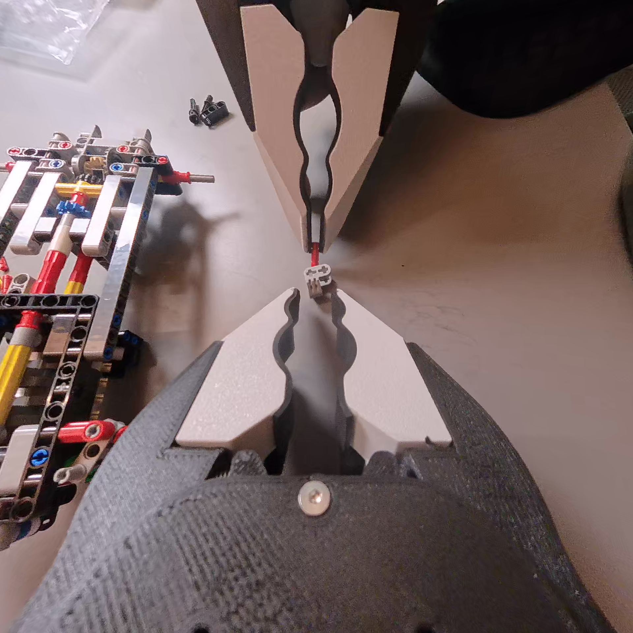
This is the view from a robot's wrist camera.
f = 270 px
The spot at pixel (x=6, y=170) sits 16.2 centimetres from the camera.
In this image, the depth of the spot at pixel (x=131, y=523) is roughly 5.0 centimetres.
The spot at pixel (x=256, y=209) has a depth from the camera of 19.0 centimetres.
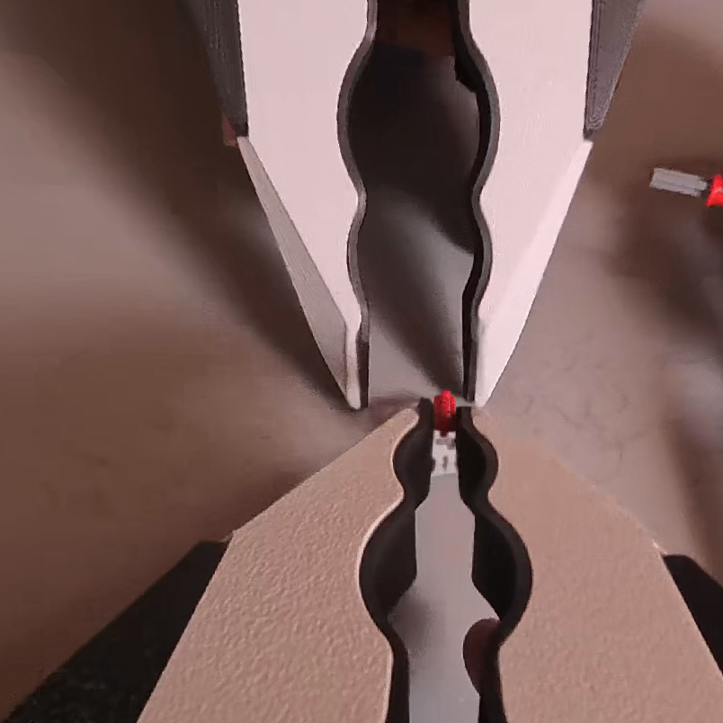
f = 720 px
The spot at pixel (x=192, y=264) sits 20.6 centimetres from the camera.
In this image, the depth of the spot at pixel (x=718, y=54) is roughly 25.4 centimetres.
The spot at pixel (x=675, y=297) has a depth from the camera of 20.5 centimetres.
